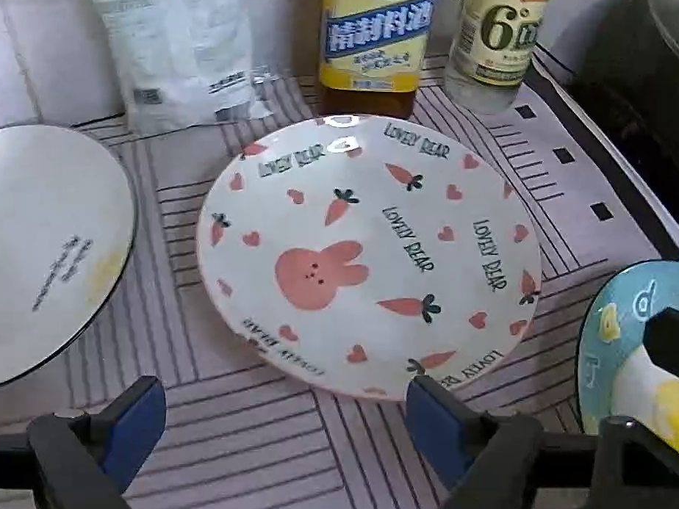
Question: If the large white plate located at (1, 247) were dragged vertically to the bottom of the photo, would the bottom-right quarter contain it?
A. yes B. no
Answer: B

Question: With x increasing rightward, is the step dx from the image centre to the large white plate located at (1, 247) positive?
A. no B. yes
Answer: A

